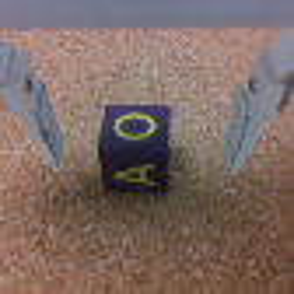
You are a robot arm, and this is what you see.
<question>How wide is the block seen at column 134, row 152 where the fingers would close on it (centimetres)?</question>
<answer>3 cm</answer>
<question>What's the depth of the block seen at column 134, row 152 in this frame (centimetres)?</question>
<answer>18 cm</answer>
